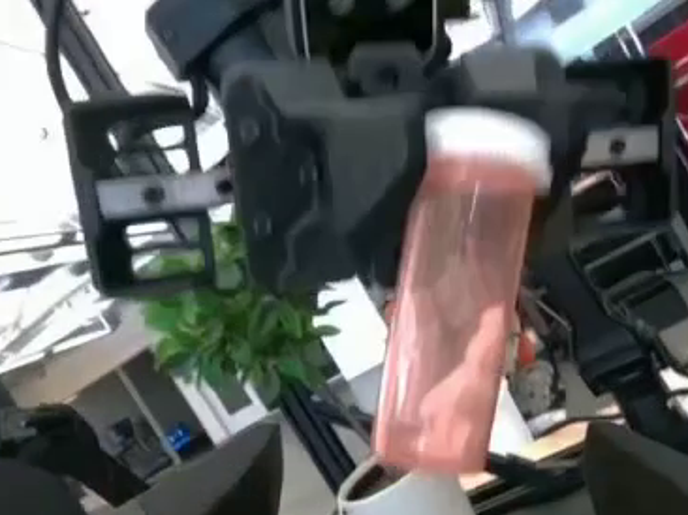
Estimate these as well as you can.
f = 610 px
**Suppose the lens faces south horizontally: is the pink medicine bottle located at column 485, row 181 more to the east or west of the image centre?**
west

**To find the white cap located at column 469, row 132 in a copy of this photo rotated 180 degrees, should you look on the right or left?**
left

